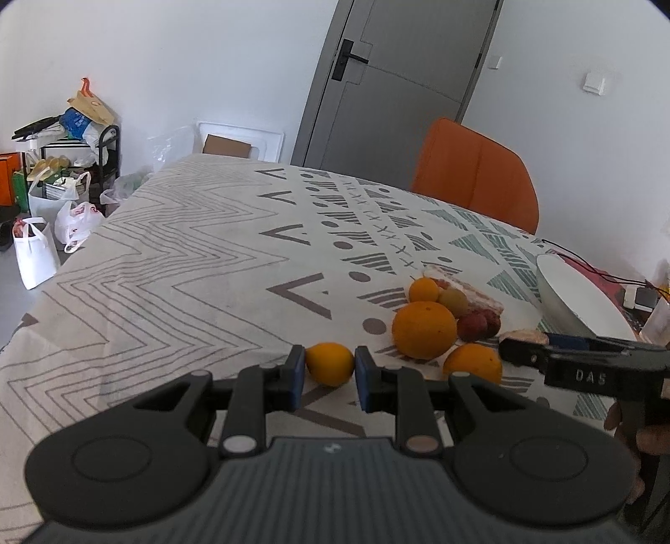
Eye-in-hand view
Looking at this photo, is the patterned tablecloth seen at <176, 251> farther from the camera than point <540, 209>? nope
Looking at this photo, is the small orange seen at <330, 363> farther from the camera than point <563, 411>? nope
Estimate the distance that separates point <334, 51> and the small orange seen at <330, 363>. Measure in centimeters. My estimate is 161.6cm.
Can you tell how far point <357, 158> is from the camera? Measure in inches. 64.2in or so.
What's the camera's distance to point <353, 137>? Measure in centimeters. Roughly 155.4cm from the viewpoint.
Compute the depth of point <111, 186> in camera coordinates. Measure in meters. Its depth is about 1.316m.
